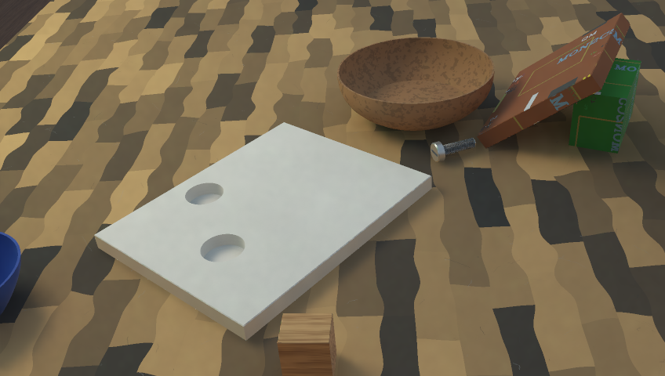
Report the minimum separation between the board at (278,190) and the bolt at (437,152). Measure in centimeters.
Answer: 2.9 centimetres
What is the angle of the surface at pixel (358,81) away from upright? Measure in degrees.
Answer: 40°
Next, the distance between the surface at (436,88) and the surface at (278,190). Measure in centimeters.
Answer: 19.8 centimetres
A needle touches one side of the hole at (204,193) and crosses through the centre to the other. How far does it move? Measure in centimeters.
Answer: 2.8 centimetres
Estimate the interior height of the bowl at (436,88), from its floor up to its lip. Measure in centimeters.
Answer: 3.3 centimetres
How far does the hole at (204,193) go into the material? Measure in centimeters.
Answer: 1.0 centimetres
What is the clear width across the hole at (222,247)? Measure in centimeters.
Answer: 2.9 centimetres
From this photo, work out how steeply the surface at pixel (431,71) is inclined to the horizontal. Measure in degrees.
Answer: 43°
